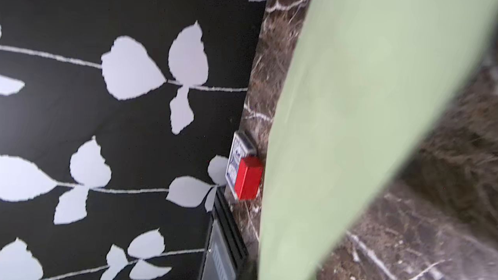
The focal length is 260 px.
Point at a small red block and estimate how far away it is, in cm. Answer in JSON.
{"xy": [252, 166], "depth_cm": 40.0}
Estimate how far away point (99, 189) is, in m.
0.495
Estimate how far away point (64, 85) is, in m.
0.413
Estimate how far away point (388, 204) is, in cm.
21.4
